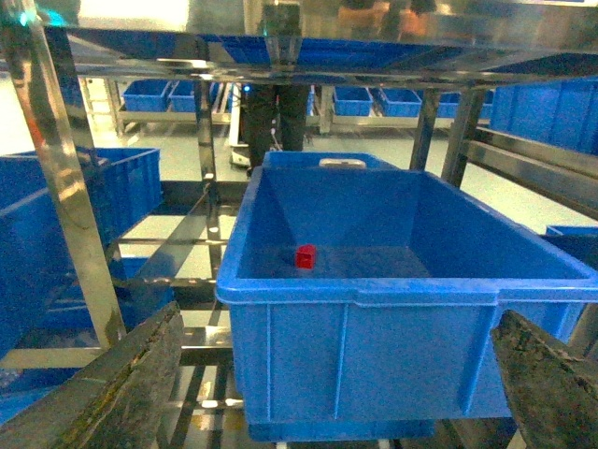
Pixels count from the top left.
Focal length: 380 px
Input: what is distance of the spot at 40,124 to the camera
Use a full sentence.
Output: In this image, the depth of the spot at 40,124 is roughly 338 mm.
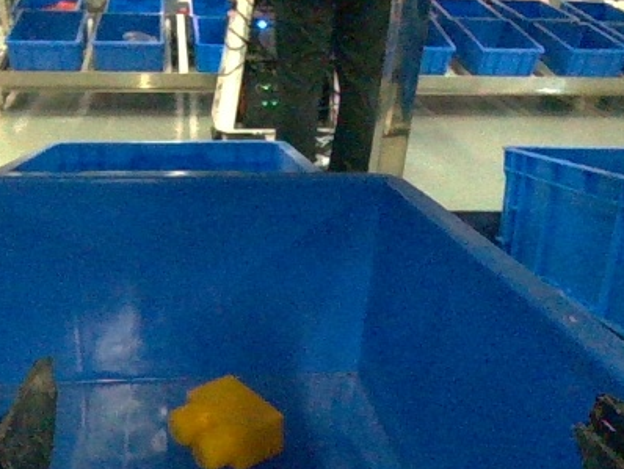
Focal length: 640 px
Input: what is distance of the spot at 90,301 to the camera
Use a full sentence.
Output: In this image, the depth of the spot at 90,301 is roughly 471 mm.
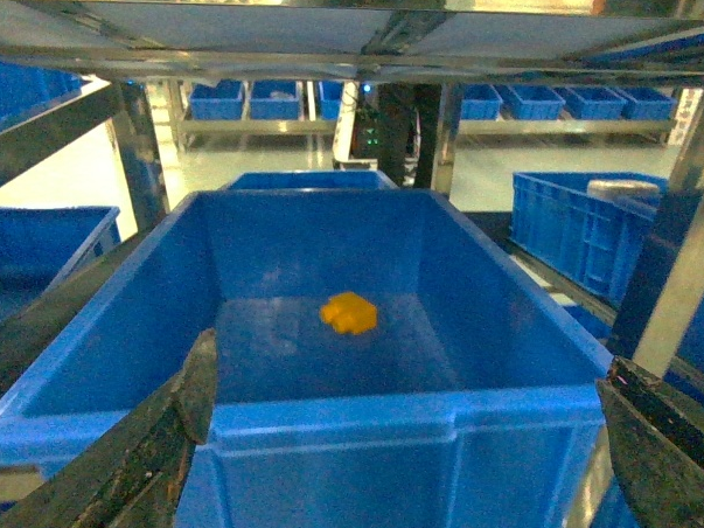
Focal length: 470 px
Input: what is distance of the spot at 340,379 to the camera
Use a full sentence.
Output: In this image, the depth of the spot at 340,379 is roughly 552 mm.
